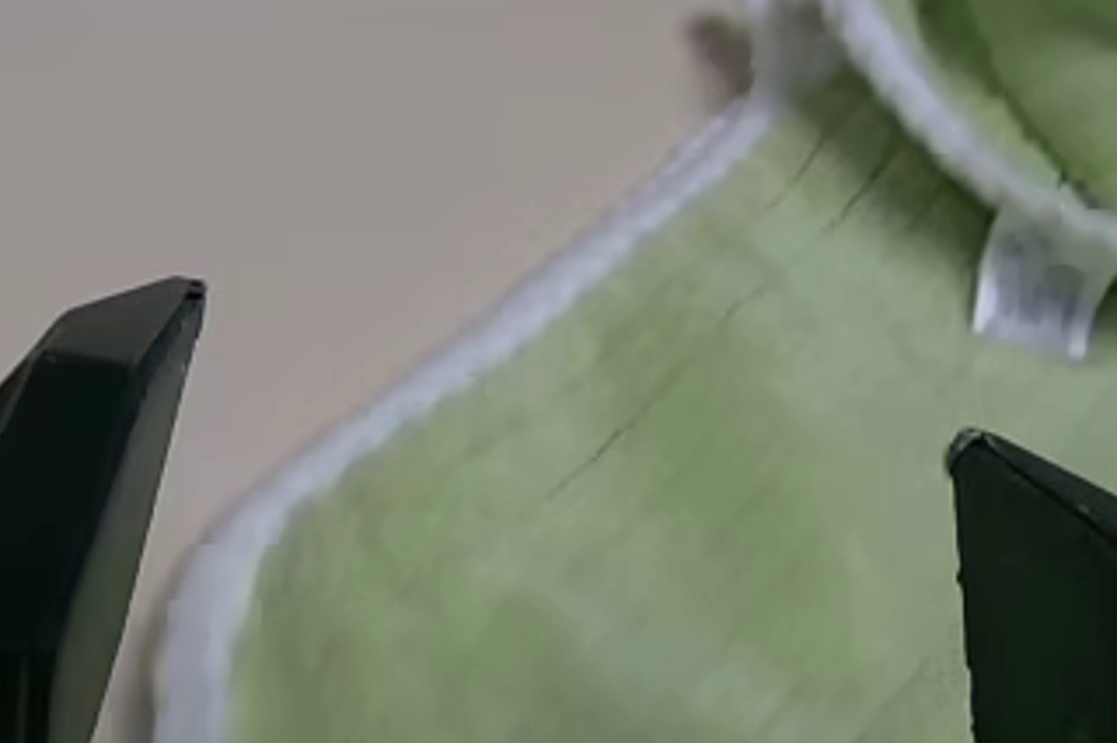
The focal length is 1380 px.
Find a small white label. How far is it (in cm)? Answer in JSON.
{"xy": [1034, 301], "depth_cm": 27.5}
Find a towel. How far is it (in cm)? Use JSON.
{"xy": [577, 654], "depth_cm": 21.3}
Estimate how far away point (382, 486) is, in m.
0.219
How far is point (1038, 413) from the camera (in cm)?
26.2
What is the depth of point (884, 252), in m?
0.277
